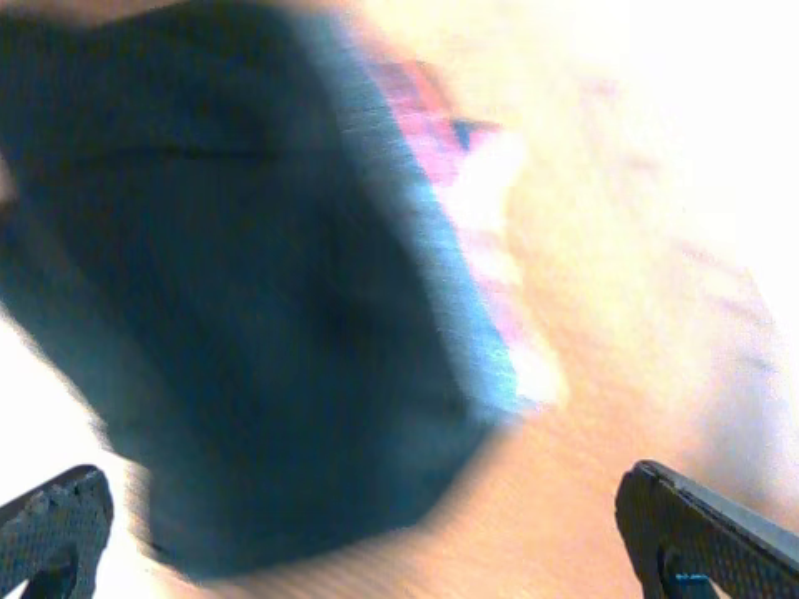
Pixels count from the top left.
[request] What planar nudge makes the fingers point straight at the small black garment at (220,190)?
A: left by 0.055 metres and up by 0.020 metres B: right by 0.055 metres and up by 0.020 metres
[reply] A
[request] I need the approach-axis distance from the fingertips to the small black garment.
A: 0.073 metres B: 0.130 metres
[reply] B
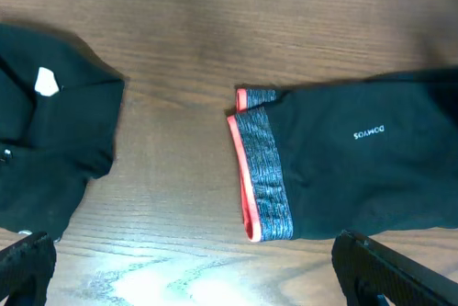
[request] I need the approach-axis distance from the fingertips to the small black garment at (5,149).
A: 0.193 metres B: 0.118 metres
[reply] A
